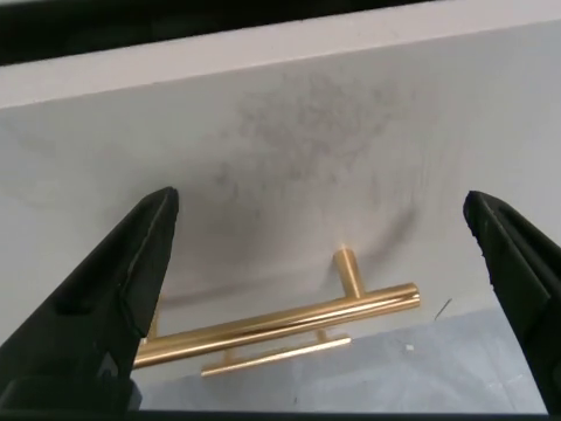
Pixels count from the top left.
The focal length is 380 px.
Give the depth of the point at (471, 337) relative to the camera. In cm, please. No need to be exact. 58cm
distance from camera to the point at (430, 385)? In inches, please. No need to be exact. 22in
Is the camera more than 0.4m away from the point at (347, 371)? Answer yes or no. Yes
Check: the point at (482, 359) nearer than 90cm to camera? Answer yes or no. Yes
